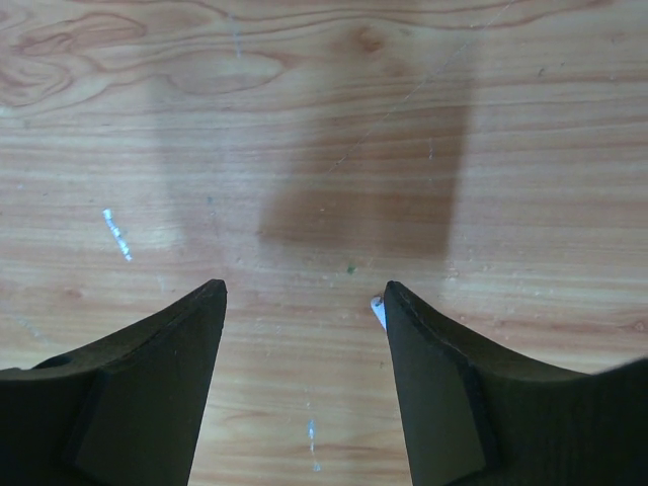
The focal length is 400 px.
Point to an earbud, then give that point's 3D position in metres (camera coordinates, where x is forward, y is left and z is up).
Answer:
(377, 310), at (0.179, -0.025, -0.032)

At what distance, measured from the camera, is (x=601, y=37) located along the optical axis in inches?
4.88

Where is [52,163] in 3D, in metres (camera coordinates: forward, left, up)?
(0.171, 0.118, 0.034)

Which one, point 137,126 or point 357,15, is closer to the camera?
point 357,15

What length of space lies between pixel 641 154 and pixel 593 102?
0.086 ft

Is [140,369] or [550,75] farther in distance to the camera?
[550,75]

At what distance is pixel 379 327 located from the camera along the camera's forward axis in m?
0.182

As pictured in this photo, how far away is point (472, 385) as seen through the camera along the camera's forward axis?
67 mm

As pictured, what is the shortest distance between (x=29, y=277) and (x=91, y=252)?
0.044m

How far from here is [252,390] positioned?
211 millimetres

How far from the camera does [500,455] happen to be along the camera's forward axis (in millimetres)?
62

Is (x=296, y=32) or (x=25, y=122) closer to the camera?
(x=296, y=32)

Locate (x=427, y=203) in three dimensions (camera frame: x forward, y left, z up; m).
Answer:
(0.155, -0.042, 0.015)

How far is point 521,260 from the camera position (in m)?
0.159

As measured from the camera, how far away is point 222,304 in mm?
150

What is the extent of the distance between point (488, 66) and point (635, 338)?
13.2 centimetres

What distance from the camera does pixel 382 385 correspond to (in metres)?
0.197

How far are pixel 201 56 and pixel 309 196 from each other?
0.215ft
